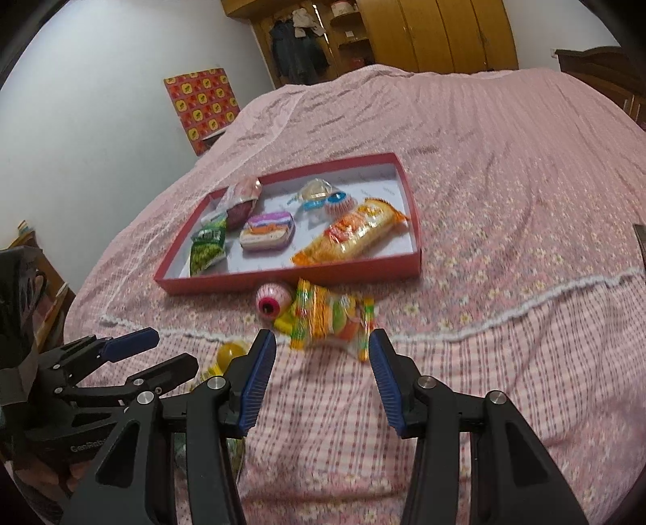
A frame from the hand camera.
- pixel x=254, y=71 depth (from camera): 221.6cm.
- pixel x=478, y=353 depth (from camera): 12.9cm.
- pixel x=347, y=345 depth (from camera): 16.4cm.
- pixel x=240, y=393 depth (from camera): 7.1cm.
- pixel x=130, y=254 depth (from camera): 35.6cm.
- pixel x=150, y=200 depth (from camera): 136.5cm.
